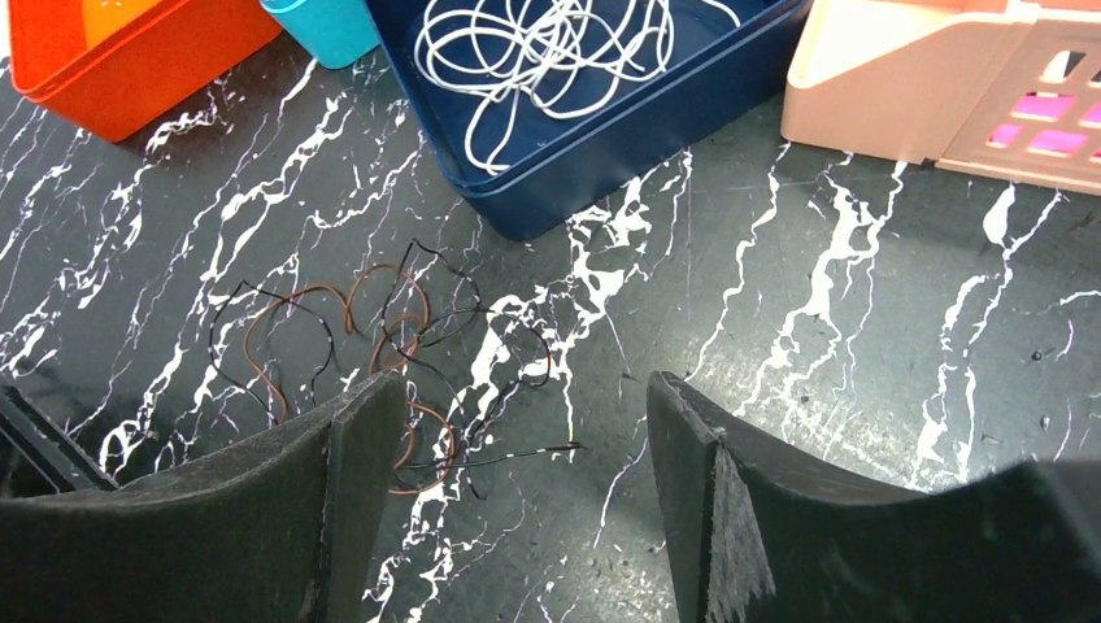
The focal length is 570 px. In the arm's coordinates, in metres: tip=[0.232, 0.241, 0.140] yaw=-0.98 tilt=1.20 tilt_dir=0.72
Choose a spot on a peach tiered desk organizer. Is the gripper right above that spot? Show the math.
Peach tiered desk organizer: at (953, 83)
Spot straight below the gripper: (618, 430)
Error right in the picture ≈ 0.141 m
Error up in the picture ≈ 0.112 m
Picture right, in the arm's axes = (cos(yaw), sin(yaw)) = (cos(-0.98), sin(-0.98)) = (0.557, -0.830)
Picture up, in the arm's axes = (-sin(yaw), cos(yaw)) = (0.830, 0.557)
Move = error right · picture right + error up · picture up = 0.141 · (0.557, -0.830) + 0.112 · (0.830, 0.557) = (0.171, -0.055) m
Goal = tip + move = (0.232, 0.241) + (0.171, -0.055) = (0.403, 0.186) m
Distance to move = √(0.171² + (-0.055)²) = 0.180 m
Lined up (within 0.02 m)? 0.180 ≥ 0.02, so no
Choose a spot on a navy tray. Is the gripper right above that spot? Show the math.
Navy tray: at (575, 156)
Spot straight below the gripper: (618, 430)
Error right in the picture ≈ -0.004 m
Error up in the picture ≈ 0.118 m
Picture right, in the arm's axes = (cos(yaw), sin(yaw)) = (cos(-0.98), sin(-0.98)) = (0.557, -0.830)
Picture up, in the arm's axes = (-sin(yaw), cos(yaw)) = (0.830, 0.557)
Move = error right · picture right + error up · picture up = -0.004 · (0.557, -0.830) + 0.118 · (0.830, 0.557) = (0.096, 0.069) m
Goal = tip + move = (0.232, 0.241) + (0.096, 0.069) = (0.328, 0.310) m
Distance to move = √(0.096² + 0.069²) = 0.118 m
Lined up (within 0.02 m)? 0.118 ≥ 0.02, so no
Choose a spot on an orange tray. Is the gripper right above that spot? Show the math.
Orange tray: at (108, 85)
Spot straight below the gripper: (618, 430)
Error right in the picture ≈ -0.334 m
Error up in the picture ≈ 0.245 m
Picture right, in the arm's axes = (cos(yaw), sin(yaw)) = (cos(-0.98), sin(-0.98)) = (0.557, -0.830)
Picture up, in the arm's axes = (-sin(yaw), cos(yaw)) = (0.830, 0.557)
Move = error right · picture right + error up · picture up = -0.334 · (0.557, -0.830) + 0.245 · (0.830, 0.557) = (0.017, 0.414) m
Goal = tip + move = (0.232, 0.241) + (0.017, 0.414) = (0.249, 0.655) m
Distance to move = √(0.017² + 0.414²) = 0.414 m
Lined up (within 0.02 m)? 0.414 ≥ 0.02, so no
